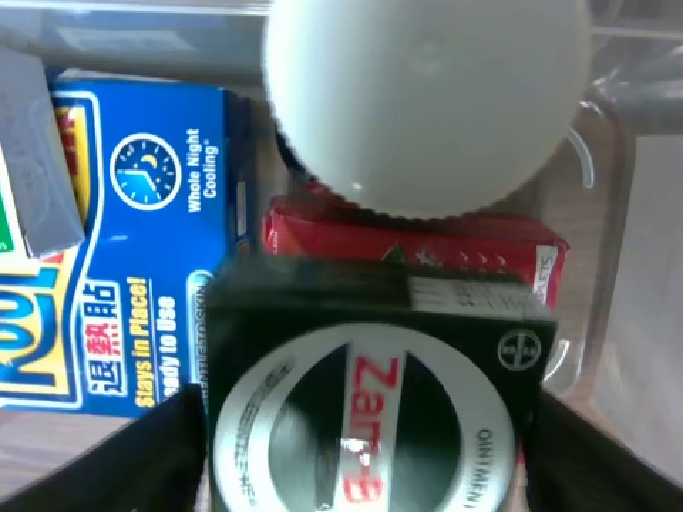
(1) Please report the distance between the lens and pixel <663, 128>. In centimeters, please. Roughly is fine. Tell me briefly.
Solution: The estimated depth of pixel <663, 128> from the camera is 15 cm.
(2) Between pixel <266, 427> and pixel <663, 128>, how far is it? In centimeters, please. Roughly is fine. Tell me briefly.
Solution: Taking depth into account, pixel <663, 128> and pixel <266, 427> are 15 cm apart.
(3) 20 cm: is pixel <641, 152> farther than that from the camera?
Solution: No.
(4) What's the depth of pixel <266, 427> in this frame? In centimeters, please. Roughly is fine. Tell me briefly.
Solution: Pixel <266, 427> is at a depth of 8 cm.
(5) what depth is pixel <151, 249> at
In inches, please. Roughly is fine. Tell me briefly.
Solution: The distance between the lens and pixel <151, 249> is 5 in.
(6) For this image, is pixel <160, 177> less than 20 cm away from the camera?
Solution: Yes.
